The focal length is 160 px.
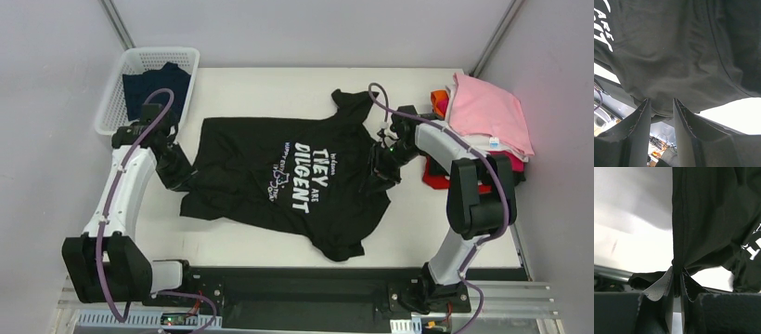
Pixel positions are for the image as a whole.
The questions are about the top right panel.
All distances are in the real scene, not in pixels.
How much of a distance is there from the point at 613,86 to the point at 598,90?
0.199 m

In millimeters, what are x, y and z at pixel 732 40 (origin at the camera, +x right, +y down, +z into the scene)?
(51, -40, 149)

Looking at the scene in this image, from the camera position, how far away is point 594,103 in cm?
82.1

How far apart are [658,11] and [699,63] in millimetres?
71

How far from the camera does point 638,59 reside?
22.8 cm

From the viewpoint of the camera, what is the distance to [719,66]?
171 mm

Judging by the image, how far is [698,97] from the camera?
0.232 metres

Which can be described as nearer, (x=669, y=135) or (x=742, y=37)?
(x=742, y=37)

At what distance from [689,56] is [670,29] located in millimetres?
38

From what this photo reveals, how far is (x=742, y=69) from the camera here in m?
0.164

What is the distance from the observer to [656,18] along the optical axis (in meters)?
0.157

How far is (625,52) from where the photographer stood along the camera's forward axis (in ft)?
0.772

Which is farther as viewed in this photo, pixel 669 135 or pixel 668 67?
pixel 669 135

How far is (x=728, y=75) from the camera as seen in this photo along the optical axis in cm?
17.4

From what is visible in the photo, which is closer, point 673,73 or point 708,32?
point 708,32

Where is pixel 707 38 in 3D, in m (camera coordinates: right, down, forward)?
(0.029, -0.044, 0.154)
